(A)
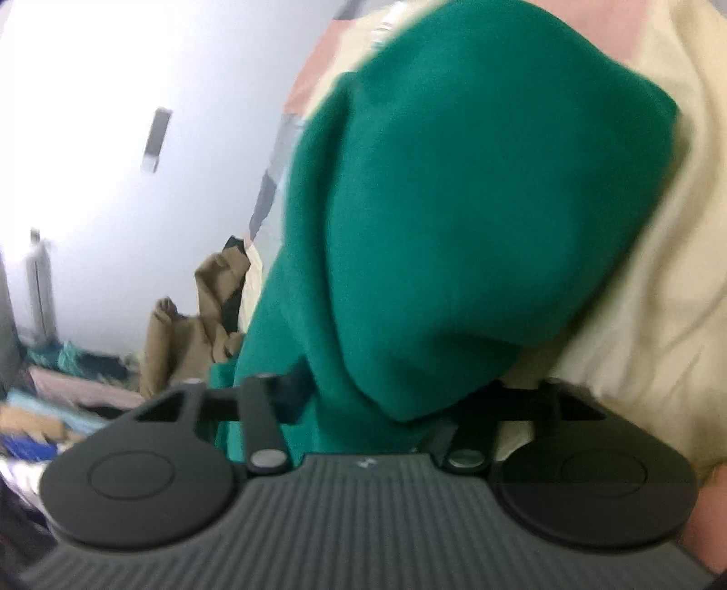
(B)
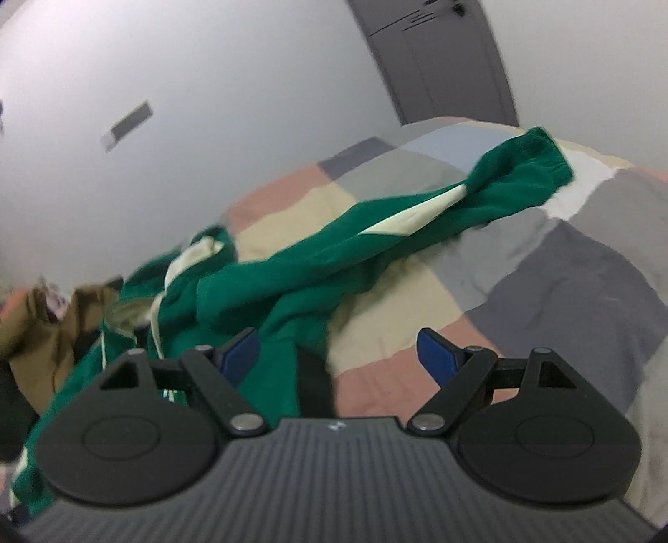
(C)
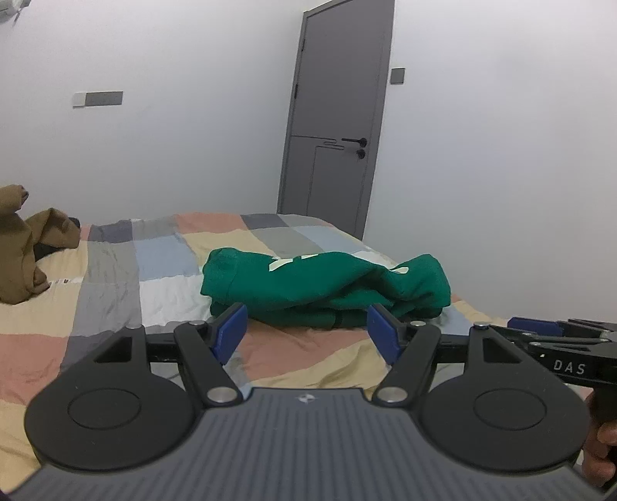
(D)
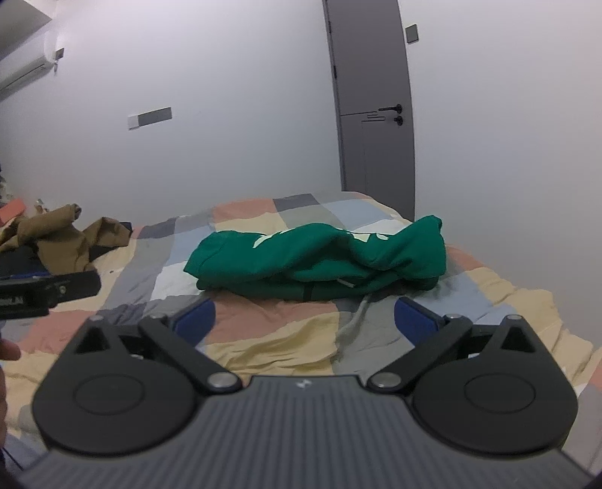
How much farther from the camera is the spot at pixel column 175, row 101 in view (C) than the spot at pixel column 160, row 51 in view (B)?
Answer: 1.5 feet
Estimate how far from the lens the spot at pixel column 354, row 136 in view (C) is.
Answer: 5.2 feet
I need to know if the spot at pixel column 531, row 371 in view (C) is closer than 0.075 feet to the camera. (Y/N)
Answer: N
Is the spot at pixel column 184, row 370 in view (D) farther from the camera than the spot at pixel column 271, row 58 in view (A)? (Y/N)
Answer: N
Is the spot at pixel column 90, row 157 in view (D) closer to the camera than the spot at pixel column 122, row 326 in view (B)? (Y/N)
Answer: N
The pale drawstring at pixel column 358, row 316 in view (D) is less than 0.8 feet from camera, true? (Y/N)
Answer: N
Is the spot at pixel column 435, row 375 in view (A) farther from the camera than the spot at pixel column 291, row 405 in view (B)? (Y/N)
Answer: N
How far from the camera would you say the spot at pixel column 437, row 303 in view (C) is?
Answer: 1.7 feet
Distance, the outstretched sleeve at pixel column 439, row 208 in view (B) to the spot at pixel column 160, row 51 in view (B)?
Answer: 5.6 feet
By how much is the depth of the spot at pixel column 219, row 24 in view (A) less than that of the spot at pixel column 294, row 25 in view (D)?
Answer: 1.7 feet
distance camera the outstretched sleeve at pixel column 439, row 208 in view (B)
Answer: 1.0 feet
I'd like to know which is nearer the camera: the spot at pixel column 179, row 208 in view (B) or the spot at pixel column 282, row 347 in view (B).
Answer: The spot at pixel column 282, row 347 in view (B)
